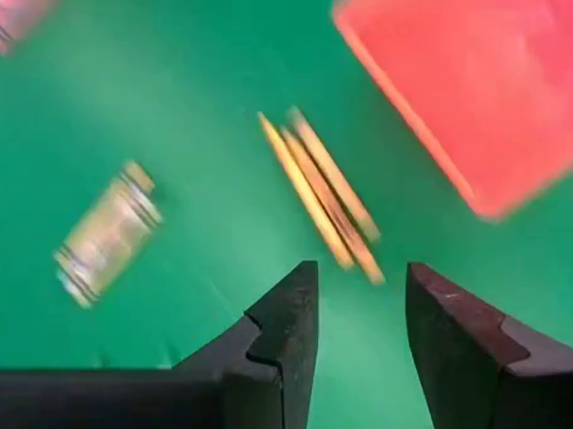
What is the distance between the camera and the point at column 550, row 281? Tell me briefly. 21.6 centimeters from the camera.
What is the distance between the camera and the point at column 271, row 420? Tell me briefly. Approximately 5.1 centimeters.
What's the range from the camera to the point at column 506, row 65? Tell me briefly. Around 22.3 centimeters.
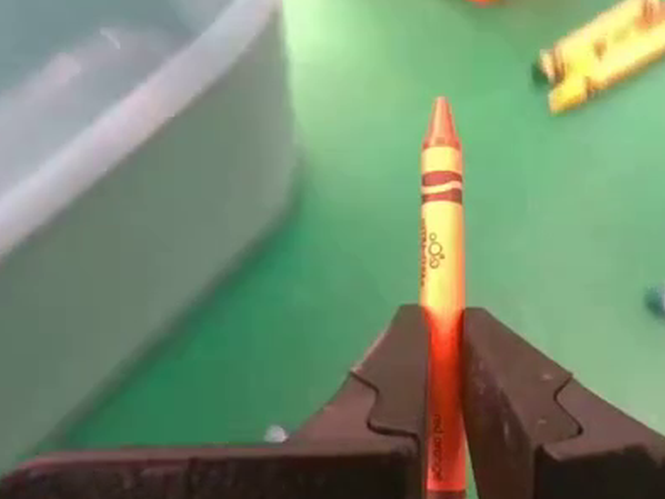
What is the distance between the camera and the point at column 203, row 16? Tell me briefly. 23.9 centimeters from the camera.
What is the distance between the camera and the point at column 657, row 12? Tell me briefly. Approximately 25.3 centimeters.
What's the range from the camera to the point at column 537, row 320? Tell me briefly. Around 21.3 centimeters.
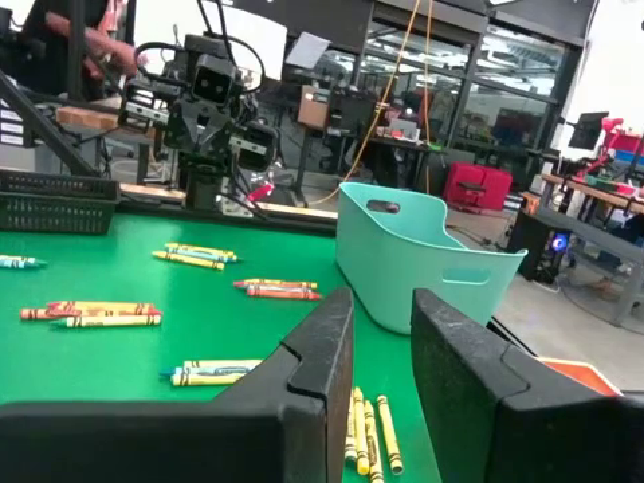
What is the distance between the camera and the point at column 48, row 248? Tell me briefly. 54.2 centimeters from the camera.
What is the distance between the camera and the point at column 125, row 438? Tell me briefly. Approximately 3.5 centimeters.
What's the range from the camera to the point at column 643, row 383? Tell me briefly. Around 228.9 centimeters.
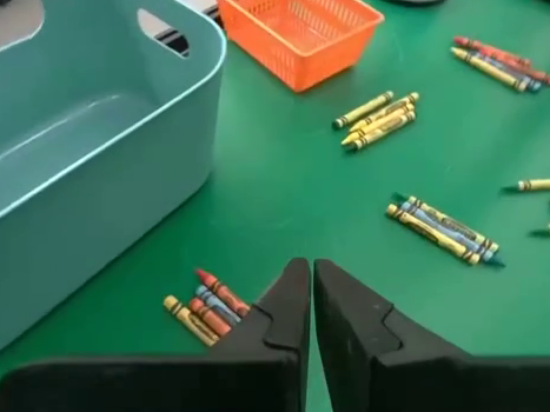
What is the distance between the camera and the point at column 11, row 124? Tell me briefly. 32.0 centimeters from the camera.
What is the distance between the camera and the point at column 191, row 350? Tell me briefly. Approximately 25.0 centimeters.
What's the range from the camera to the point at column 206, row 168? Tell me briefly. Around 30.2 centimeters.
